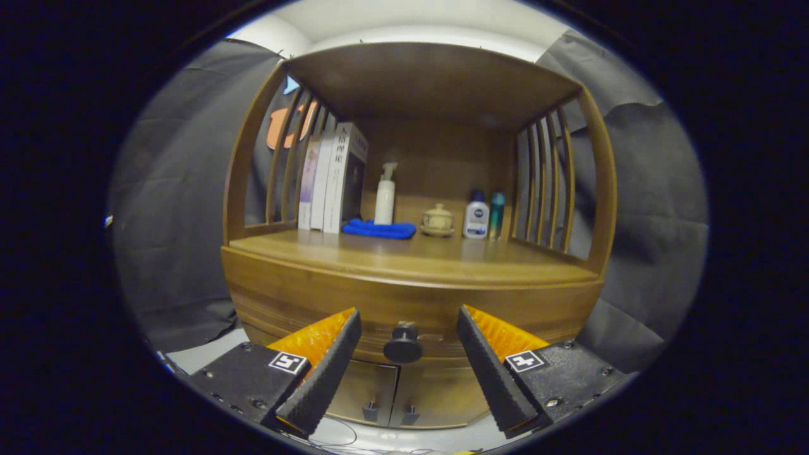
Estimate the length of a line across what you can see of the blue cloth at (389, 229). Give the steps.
True size ≈ 15.8 cm
Endpoints: (344, 226), (414, 232)
Size in pixels = √((414 − 344)² + (232 − 226)²) = 70 px
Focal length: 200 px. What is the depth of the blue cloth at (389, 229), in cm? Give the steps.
Depth = focal length × true size / size in pixels = 200 × 15.8 / 70 = 45.1 cm
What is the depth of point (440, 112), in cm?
46.5
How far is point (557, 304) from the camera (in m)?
0.19
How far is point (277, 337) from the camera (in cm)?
20.4
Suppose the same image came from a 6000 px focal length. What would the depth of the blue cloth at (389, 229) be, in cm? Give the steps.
Depth = focal length × true size / size in pixels = 6000 × 15.8 / 70 = 1354.3 cm
